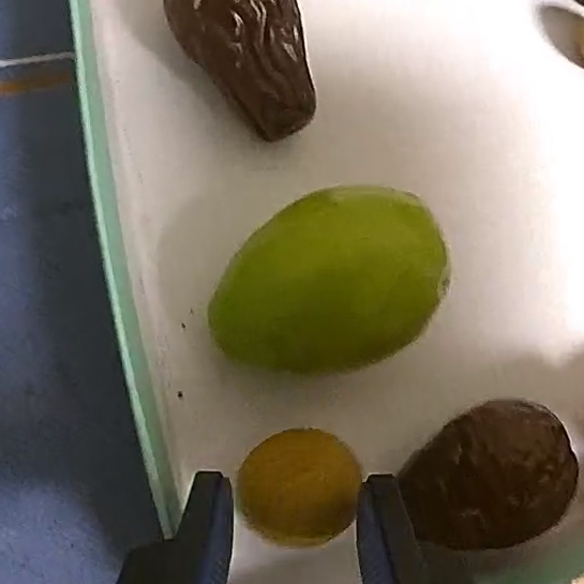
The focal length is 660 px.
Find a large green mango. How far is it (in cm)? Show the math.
Position in the image: (331, 279)
Edge pixels: (220, 280), (448, 280)
Apparent size = 448 - 220 = 228 px
Real size: about 4.7 cm
Distance = focal length * real size / apparent size = 660 * 4.7 / 228 = 13.6 cm
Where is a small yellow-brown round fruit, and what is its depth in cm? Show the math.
Position in the image: (299, 484)
Edge pixels: (298, 429), (298, 547)
Apparent size = 547 - 429 = 118 px
Real size: about 2.3 cm
Distance = focal length * real size / apparent size = 660 * 2.3 / 118 = 12.9 cm
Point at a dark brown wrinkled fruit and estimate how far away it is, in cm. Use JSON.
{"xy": [491, 474], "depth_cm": 13.4}
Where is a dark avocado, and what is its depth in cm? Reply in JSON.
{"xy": [241, 32], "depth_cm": 14.3}
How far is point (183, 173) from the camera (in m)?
0.157
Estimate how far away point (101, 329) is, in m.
0.147
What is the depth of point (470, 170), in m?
0.177
